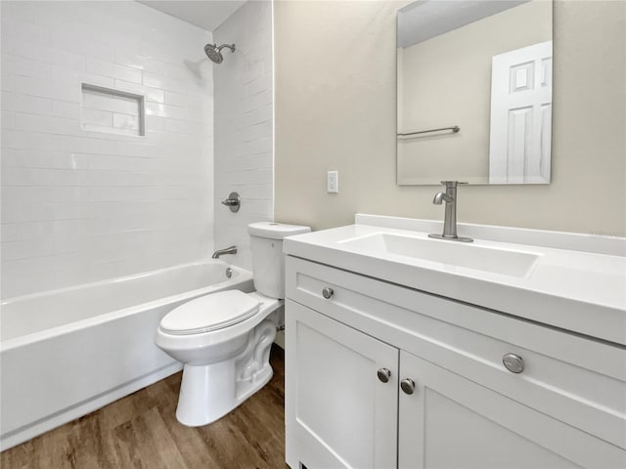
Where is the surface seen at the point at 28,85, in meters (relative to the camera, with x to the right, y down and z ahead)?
(-1.62, -0.85, 1.70)

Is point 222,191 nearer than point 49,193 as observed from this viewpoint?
No

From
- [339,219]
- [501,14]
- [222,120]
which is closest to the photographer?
[501,14]

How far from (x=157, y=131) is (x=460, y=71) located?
2.00 meters

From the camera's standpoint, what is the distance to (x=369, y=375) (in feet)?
2.70

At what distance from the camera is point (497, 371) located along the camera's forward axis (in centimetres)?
58

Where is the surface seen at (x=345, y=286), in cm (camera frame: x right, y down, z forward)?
(9, 15, 85)

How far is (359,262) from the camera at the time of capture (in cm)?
80

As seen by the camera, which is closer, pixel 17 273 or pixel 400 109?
pixel 400 109

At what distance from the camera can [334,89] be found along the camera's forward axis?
152 cm

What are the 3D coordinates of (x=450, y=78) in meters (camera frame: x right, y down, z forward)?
(0.52, -0.59, 1.13)

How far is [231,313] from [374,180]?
3.01 feet

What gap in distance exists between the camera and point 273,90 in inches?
74.4

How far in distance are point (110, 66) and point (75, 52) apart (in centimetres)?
18

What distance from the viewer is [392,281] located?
0.74 metres

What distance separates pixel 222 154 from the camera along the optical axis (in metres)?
2.38

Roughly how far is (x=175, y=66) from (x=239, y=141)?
0.75 metres

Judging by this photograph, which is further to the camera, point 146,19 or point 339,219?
point 146,19

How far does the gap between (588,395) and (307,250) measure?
27.4 inches

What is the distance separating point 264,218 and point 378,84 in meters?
1.09

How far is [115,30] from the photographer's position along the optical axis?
76.8 inches

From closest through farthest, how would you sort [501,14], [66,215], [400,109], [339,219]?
[501,14]
[400,109]
[339,219]
[66,215]

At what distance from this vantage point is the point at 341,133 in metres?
1.50
